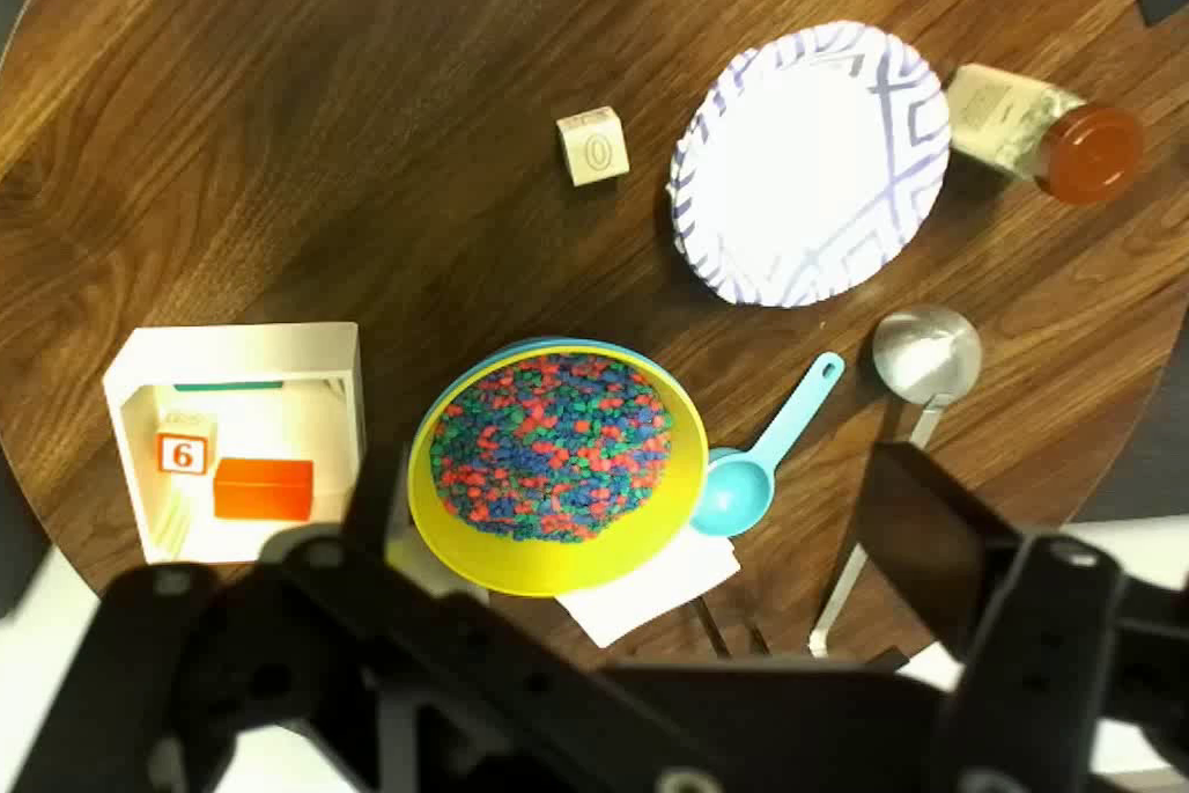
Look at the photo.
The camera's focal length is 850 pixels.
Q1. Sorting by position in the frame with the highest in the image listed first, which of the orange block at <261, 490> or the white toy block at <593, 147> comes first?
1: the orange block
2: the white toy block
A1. 2

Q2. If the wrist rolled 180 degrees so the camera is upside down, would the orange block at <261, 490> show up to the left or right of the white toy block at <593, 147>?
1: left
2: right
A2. 2

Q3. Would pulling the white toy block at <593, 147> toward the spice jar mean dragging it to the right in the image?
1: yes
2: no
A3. 1

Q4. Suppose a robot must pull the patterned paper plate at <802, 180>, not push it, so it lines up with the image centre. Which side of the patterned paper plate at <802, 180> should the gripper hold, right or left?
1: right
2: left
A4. 2

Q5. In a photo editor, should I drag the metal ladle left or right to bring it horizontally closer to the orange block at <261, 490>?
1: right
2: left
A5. 2

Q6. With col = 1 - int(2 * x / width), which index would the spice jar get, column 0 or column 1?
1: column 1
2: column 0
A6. 2

